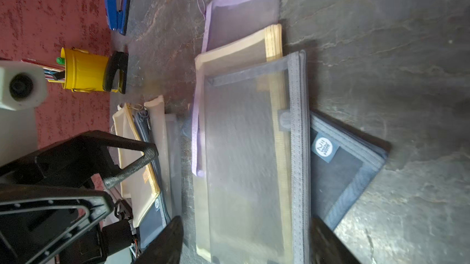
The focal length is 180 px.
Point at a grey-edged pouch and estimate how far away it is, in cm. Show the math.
Position in the image: (348, 160)
Edge pixels: (311, 207), (350, 133)
Span in pixels = √((350 − 311)² + (207 − 133)²) = 84 px
Real span ≈ 7.5 cm
Depth = focal length × real span ÷ span in pixels = 180 × 7.5 ÷ 84 = 16.1 cm
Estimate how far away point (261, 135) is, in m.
0.20
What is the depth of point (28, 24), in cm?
48.8
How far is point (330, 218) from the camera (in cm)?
16.5
